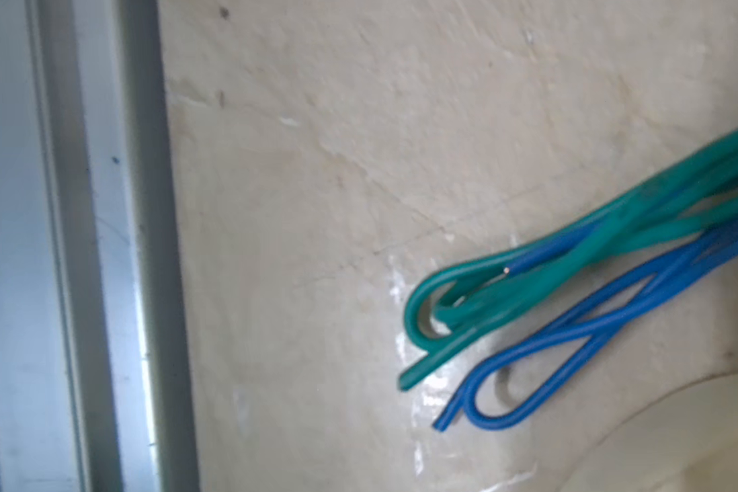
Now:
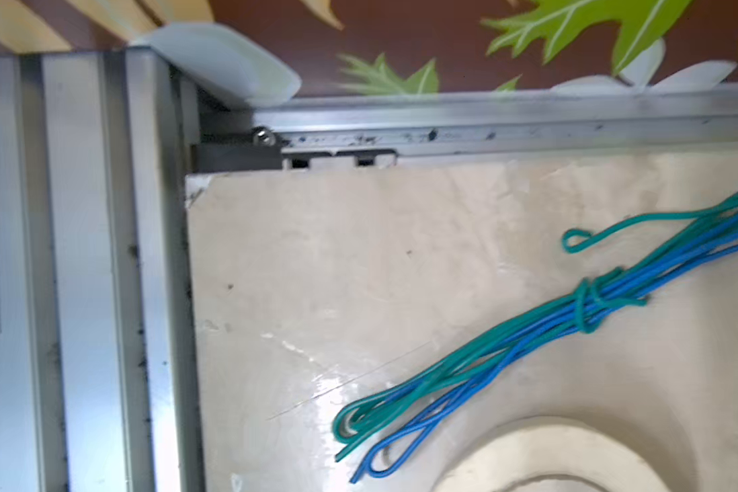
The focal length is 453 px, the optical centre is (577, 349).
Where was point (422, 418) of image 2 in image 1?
[584, 315]
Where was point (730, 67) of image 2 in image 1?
out of view
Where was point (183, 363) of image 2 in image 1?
[151, 167]
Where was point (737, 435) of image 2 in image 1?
out of view
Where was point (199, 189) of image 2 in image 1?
out of view
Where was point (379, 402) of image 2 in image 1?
[497, 272]
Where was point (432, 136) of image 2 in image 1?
out of view
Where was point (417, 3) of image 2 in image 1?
out of view
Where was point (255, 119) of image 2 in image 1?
out of view
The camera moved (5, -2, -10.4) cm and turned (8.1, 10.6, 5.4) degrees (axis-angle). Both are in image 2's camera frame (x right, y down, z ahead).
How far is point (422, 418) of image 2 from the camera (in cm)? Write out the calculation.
Match in image 1: (584, 315)
Lens distortion: small
Without the rotation = (584, 315) rotated by (-8.1, -10.6, -5.4) degrees = (499, 383)
Parallax in x = 499 − 422 = 77 px
Pixels from centre = 499 − 577 = -78 px
Depth = (focal length × move right − pixels from centre × move ahead) / parallax = (453 × 5 − (-78) × (-10.4)) / 77 = (2265 − 811.2) / 77 = 1453.8 / 77 = 18.9 cm
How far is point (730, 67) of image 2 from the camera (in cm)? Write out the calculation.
Match in image 1: out of view, so can't triangulate
Depth ≈ 25.4 cm
